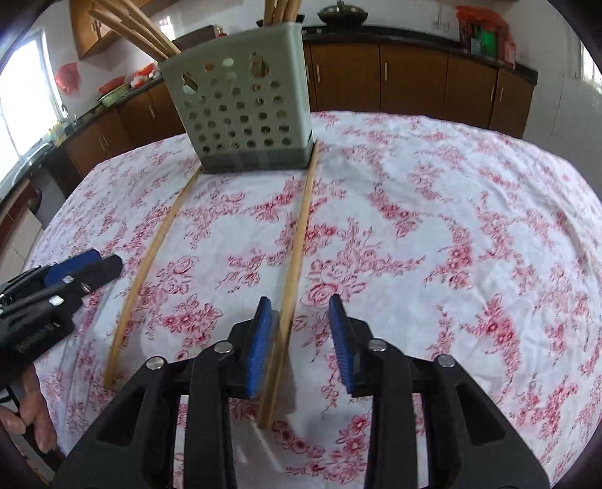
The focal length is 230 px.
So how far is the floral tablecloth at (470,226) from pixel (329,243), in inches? 4.8 inches.
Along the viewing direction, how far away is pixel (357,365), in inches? 2.7 inches.
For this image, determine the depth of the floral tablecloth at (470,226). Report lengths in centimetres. 15.4 centimetres.
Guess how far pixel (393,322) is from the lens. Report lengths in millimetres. 119 millimetres.
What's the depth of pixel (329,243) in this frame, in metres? 0.160 metres.
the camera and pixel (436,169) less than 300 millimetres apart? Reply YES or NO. YES.
